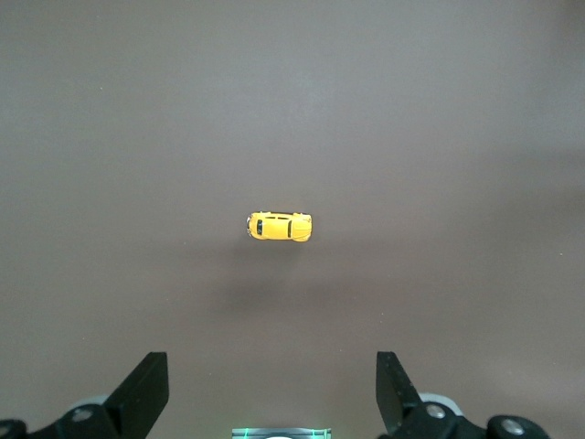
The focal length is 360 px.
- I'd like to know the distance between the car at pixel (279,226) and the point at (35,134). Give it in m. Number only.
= 0.432
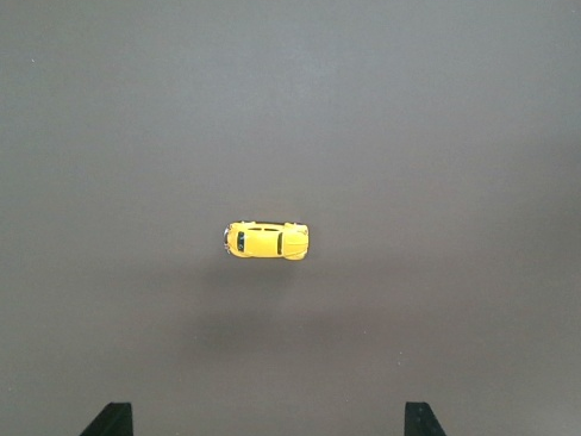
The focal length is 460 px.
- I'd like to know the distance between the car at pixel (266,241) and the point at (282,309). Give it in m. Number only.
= 0.110
